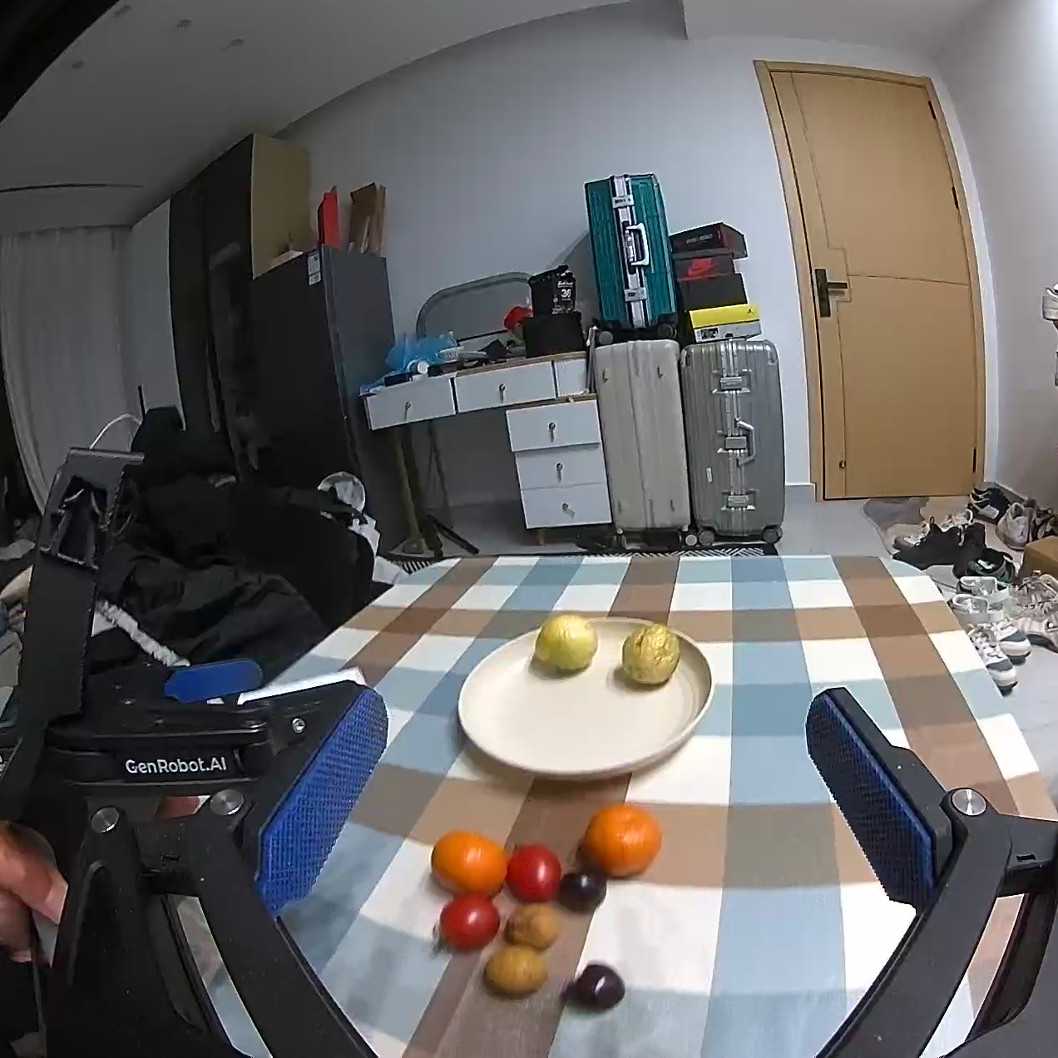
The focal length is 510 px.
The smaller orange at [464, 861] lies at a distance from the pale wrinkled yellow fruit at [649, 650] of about 219 mm.
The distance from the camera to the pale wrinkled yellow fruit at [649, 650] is 395 mm.
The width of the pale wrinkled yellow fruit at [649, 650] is 46 mm.
